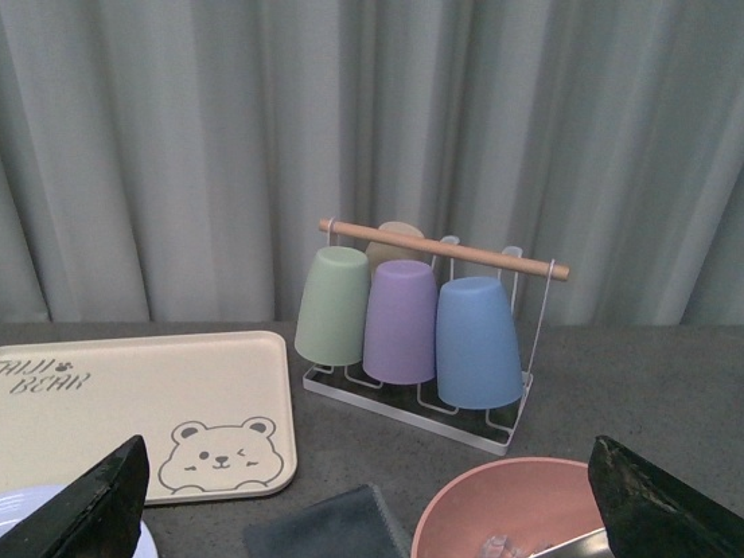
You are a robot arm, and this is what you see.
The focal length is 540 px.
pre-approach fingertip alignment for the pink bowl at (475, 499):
right by 10.3 centimetres, then down by 21.6 centimetres
